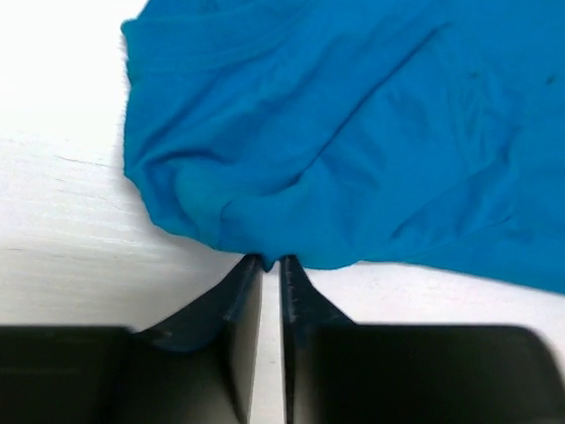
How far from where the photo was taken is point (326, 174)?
0.631 feet

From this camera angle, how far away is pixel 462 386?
3.1 centimetres

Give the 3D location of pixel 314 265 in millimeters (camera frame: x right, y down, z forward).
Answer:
(16, 26, 195)

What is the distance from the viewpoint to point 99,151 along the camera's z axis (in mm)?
176

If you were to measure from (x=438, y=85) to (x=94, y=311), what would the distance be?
0.201 meters

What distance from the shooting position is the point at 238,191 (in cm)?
17.8

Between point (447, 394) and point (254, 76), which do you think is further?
point (254, 76)

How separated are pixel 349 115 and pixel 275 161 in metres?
0.046

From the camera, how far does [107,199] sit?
17.9cm

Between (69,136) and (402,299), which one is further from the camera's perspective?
(402,299)

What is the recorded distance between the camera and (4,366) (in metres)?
0.033

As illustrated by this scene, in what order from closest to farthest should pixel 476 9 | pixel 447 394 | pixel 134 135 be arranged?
pixel 447 394
pixel 134 135
pixel 476 9

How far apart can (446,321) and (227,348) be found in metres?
0.197

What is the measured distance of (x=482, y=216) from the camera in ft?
0.726

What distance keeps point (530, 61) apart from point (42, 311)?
0.956 feet

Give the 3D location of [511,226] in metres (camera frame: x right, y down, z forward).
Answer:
(0.135, 0.008, 0.232)

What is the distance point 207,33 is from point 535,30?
19.3 cm

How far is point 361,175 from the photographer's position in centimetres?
19.7

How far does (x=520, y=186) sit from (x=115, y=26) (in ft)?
0.762

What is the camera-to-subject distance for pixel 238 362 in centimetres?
9.4

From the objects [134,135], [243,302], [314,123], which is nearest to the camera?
[243,302]

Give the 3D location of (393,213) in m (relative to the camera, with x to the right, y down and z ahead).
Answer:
(0.057, 0.001, 0.203)

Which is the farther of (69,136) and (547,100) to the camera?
(547,100)
